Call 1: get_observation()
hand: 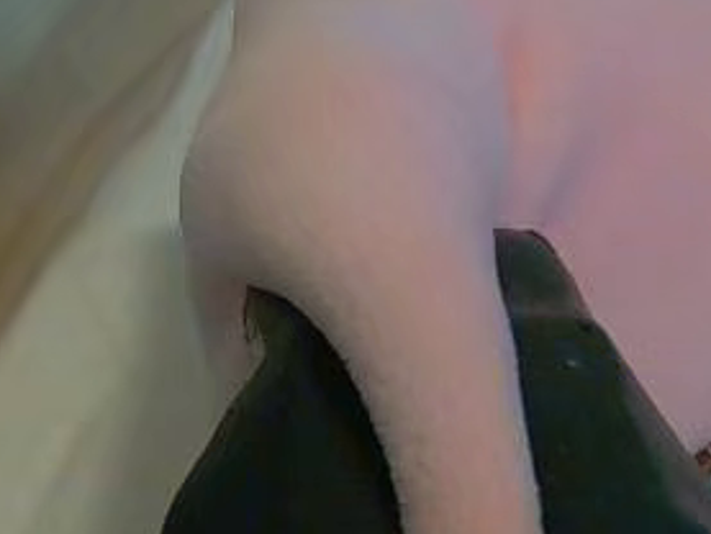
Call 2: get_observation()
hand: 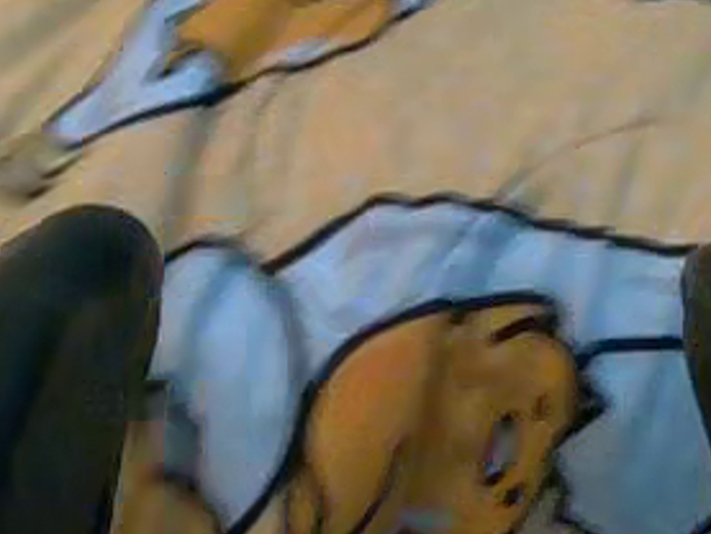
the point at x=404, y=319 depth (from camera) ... 16 in
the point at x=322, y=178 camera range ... 17 in
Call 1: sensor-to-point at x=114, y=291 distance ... 16 in
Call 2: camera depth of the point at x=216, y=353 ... 16 in
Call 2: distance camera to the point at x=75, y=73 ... 18 in
